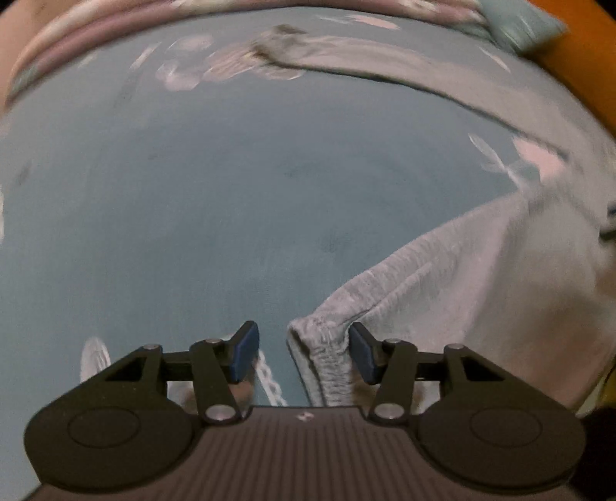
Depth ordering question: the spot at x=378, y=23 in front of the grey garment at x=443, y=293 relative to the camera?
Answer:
No.
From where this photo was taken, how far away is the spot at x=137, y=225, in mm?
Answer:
Around 190 mm.
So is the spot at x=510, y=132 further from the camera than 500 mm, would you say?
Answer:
No.
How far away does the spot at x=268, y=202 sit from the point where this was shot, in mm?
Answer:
Around 208 mm.
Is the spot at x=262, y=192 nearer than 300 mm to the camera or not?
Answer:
Yes.
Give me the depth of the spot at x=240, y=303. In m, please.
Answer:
Around 0.167 m.
